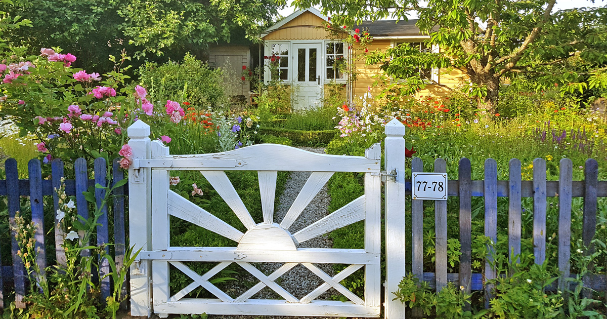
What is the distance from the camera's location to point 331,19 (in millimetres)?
10930

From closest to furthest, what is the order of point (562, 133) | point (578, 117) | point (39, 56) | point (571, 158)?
point (39, 56)
point (571, 158)
point (562, 133)
point (578, 117)

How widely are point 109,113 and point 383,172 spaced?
191cm

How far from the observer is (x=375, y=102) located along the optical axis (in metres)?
12.7

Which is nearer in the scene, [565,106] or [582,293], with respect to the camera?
[582,293]

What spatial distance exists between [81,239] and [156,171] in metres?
0.63

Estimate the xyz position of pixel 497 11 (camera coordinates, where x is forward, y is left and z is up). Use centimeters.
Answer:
(855, -382, 290)

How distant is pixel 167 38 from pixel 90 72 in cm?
472

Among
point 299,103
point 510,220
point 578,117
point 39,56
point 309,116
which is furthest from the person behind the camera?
point 299,103

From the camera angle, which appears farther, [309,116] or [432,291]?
[309,116]

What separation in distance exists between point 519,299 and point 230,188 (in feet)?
5.67

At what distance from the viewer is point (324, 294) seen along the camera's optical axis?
296 cm

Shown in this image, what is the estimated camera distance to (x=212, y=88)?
11.9 metres

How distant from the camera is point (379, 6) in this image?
33.1 feet

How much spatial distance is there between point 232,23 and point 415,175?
13.8 metres

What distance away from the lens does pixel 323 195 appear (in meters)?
5.49

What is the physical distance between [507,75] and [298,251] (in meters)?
9.58

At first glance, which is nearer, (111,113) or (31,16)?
(111,113)

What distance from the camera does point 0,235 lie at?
3.05 meters

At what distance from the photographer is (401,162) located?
2523mm

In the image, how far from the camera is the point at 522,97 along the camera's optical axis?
11.2 metres

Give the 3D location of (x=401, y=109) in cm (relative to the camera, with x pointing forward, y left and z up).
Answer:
(892, -201, 103)

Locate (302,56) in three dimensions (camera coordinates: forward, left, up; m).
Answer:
(13.84, 0.04, 3.27)
